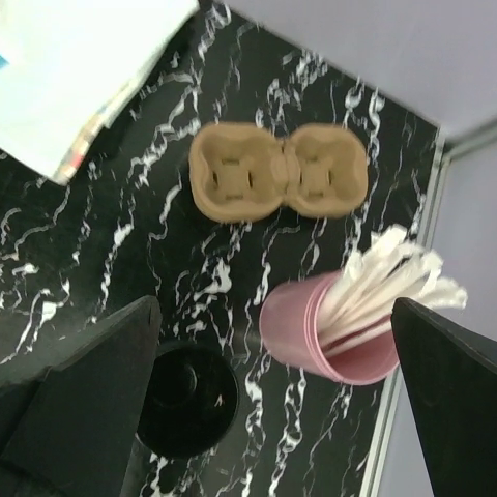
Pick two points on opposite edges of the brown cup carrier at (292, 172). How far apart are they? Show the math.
Real size ~ 21.7 cm
Edges: (189, 172), (367, 172)
Size in pixels = 367 - 189 = 178 px
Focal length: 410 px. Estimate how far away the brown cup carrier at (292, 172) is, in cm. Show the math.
Depth = focal length * real size / size in pixels = 410 * 21.7 / 178 = 50.0 cm
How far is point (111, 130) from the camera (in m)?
0.473
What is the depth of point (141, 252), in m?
0.466
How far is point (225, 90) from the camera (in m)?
0.532
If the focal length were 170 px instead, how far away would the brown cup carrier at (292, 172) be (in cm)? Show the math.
Depth = focal length * real size / size in pixels = 170 * 21.7 / 178 = 20.7 cm
